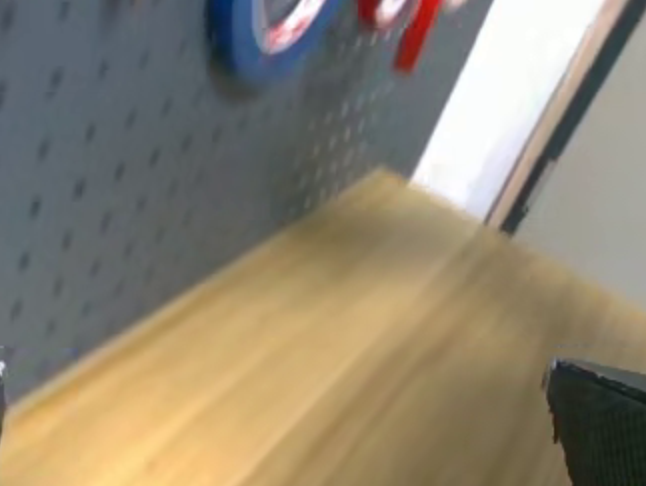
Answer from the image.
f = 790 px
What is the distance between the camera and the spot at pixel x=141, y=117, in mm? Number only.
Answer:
305
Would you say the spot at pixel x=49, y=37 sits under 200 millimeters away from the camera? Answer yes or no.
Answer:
No.
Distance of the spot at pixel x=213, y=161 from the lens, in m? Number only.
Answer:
0.384
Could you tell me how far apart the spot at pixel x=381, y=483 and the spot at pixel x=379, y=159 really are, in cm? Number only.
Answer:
34.6
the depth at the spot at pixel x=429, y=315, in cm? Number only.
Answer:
51.8
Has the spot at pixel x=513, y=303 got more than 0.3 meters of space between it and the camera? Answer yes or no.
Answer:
Yes.
